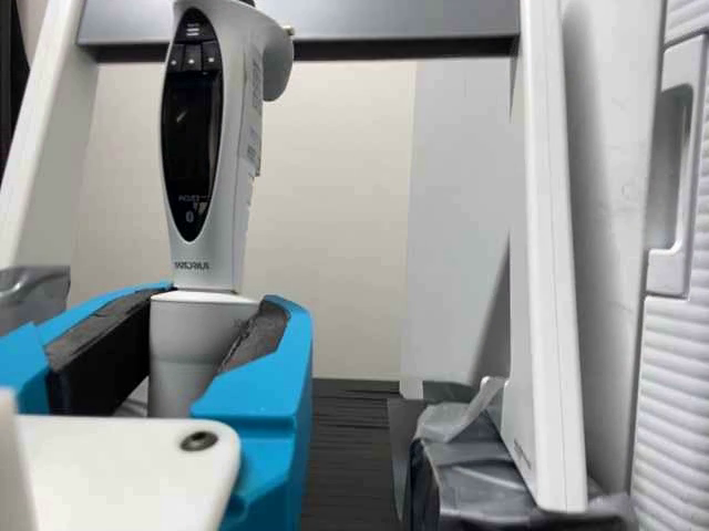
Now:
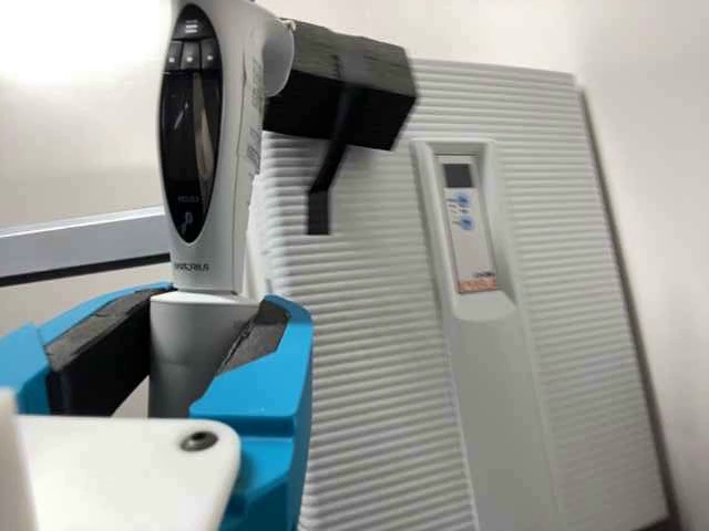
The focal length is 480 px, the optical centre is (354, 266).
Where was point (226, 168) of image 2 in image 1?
moved
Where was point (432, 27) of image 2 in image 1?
out of view
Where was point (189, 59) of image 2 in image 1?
moved
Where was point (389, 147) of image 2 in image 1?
out of view
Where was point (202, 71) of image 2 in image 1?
moved
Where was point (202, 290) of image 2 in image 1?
moved
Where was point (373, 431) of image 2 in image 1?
out of view
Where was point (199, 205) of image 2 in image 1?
moved
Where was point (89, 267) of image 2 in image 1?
[347, 49]
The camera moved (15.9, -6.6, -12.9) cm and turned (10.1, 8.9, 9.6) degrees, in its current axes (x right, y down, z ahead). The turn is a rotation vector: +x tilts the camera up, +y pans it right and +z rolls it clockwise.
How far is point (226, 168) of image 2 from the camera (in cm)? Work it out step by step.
Same point in image 1: it moved, so can't triangulate
Estimated depth: about 12.1 cm
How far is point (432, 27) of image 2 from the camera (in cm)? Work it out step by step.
Same point in image 1: out of view, so can't triangulate
Estimated depth: about 71.9 cm
